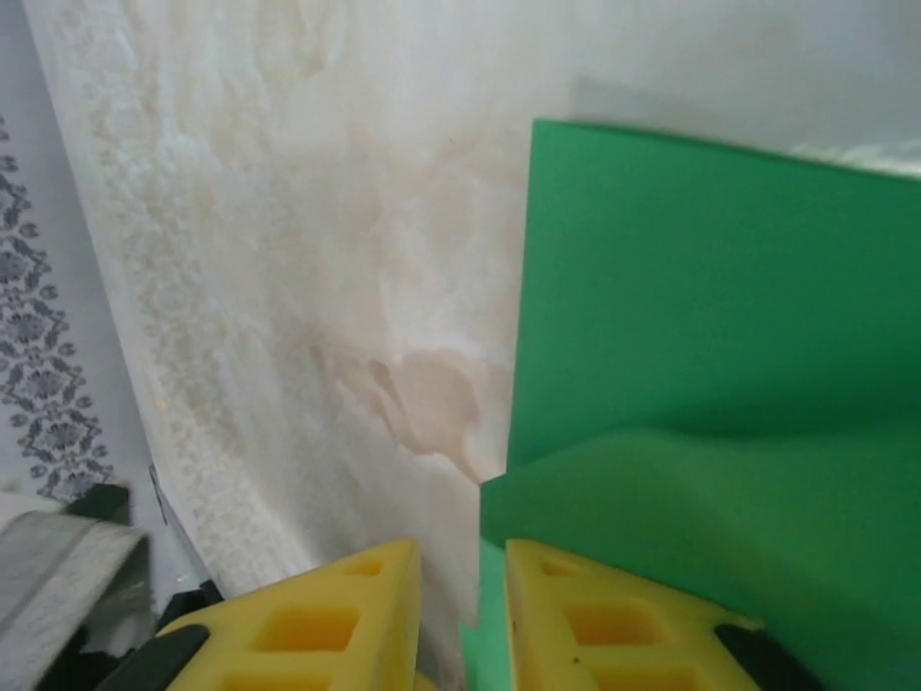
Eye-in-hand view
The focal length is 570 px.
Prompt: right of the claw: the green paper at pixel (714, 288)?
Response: yes

